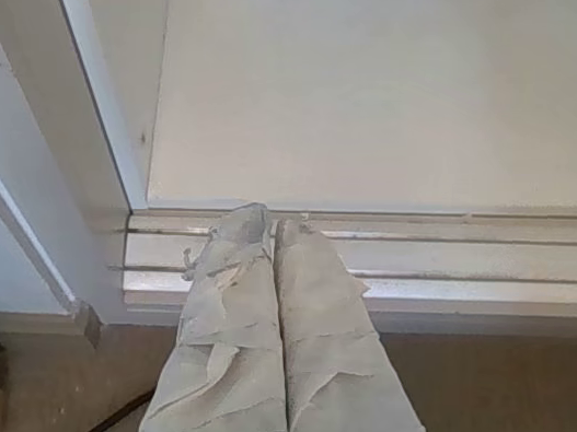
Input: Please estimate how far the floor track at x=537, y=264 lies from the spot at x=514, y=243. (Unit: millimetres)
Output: 29 mm
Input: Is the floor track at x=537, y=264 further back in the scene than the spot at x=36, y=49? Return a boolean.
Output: true
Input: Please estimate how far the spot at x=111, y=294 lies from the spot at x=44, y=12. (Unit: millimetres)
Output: 312 mm
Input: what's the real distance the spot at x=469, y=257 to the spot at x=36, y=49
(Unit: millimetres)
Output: 462 mm
